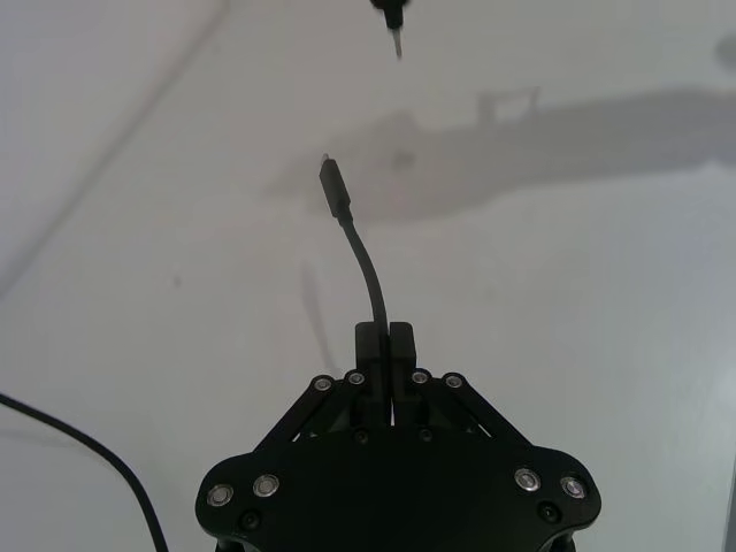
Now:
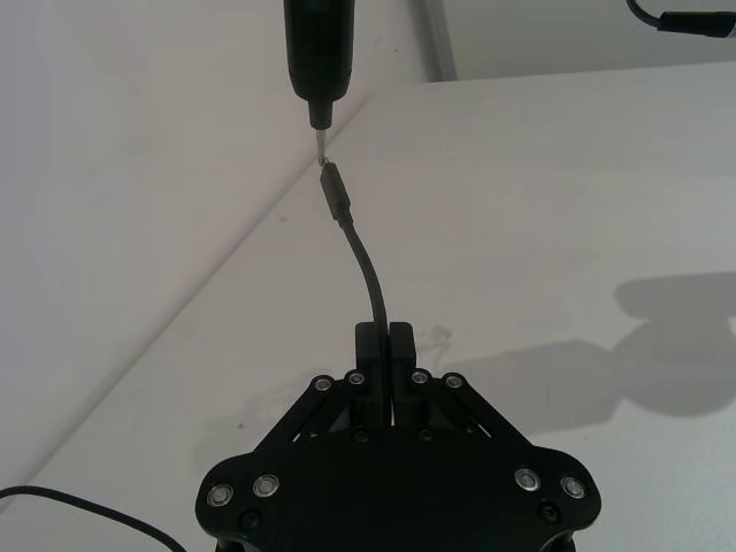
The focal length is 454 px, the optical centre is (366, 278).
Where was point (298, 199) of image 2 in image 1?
[234, 34]
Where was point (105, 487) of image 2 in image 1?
[27, 356]
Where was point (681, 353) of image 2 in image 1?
[680, 162]
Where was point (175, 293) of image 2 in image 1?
[92, 147]
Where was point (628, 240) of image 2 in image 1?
[624, 46]
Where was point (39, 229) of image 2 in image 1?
out of view
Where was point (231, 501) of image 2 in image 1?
on the gripper
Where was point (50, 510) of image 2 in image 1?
out of view
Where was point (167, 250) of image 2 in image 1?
[70, 90]
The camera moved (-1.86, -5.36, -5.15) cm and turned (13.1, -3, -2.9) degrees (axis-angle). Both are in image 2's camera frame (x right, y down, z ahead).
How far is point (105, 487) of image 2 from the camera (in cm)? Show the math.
Same point in image 1: (27, 356)
Lens distortion: small
With the camera's turn undone = (27, 356) rotated by (-13.1, 3, 2.9) degrees = (37, 446)
Parallax in x = 37 - 105 = -68 px
Pixels from centre = 37 - 366 = -329 px
Depth = (focal length × move right - pixels from centre × move ahead) / parallax = (454 × (-1.86) - (-329) × (-5.15)) / (-68) = (-844.44 - 1694.35) / (-68) = -2538.79 / (-68) = 37.3 cm
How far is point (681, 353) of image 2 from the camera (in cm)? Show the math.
Same point in image 1: (680, 162)
Lens distortion: small
With the camera's turn undone = (680, 162) rotated by (-13.1, 3, 2.9) degrees = (710, 282)
Parallax in y = 282 - 353 = -71 px
Pixels from centre = 282 - 278 = 4 px
Depth = (focal length × move down - pixels from centre × move ahead) / parallax = (454 × (-5.36) - 4 × (-5.15)) / (-71) = (-2433.44 - (-20.6)) / (-71) = -2412.84 / (-71) = 34.0 cm
